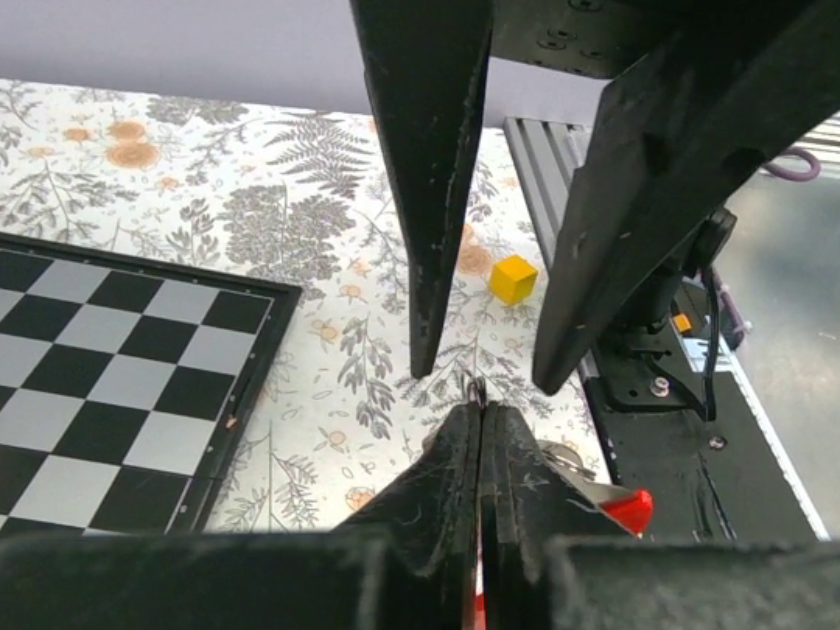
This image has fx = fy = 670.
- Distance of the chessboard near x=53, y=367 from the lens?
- About 14.7 inches
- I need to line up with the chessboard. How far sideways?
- Left: 9.8 inches
